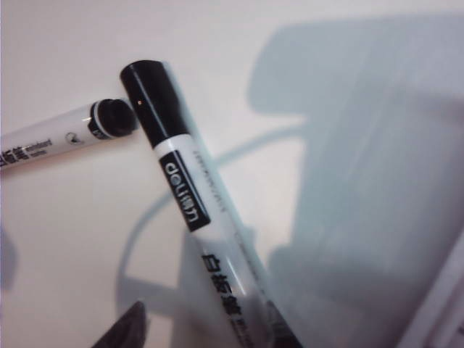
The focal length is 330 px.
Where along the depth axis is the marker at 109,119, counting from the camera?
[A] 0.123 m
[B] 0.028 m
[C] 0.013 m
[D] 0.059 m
A
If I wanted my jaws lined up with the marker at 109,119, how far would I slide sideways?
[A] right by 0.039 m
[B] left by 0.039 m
B
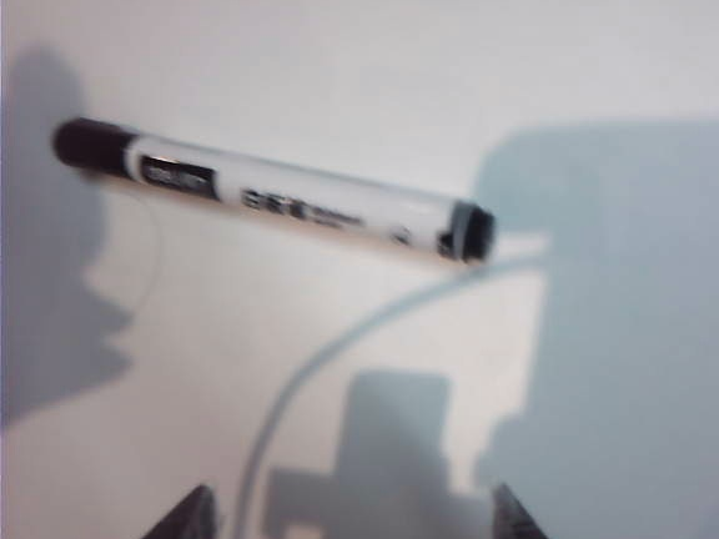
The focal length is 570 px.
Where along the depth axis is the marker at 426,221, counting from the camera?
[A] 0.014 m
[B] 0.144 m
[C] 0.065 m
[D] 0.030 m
B
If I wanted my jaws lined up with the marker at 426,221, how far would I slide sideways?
Right by 0.013 m
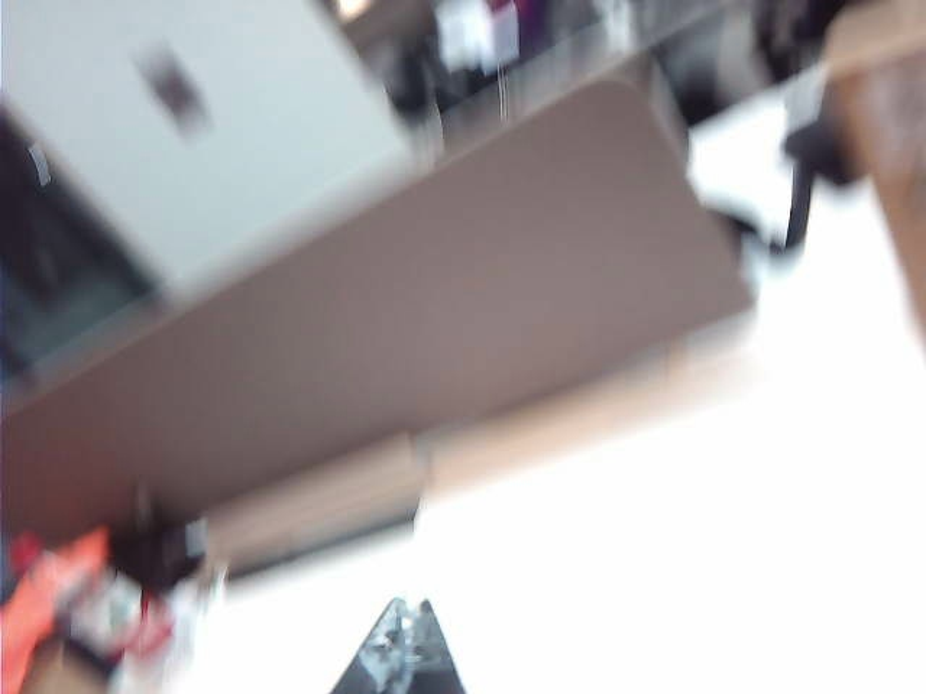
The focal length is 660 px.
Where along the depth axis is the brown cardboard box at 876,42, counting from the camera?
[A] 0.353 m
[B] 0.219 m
A
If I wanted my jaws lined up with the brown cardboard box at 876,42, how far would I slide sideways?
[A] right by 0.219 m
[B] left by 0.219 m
A
